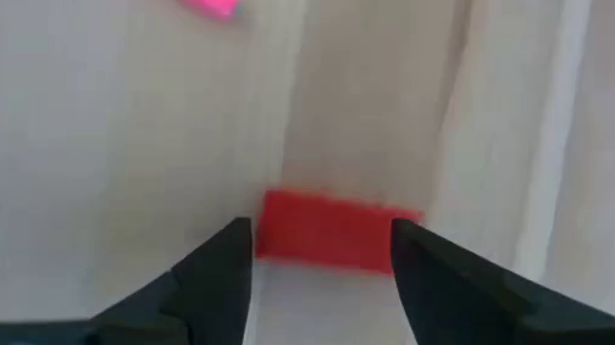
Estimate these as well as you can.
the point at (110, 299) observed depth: 108 mm
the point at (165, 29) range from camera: 109 mm
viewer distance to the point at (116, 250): 108 mm
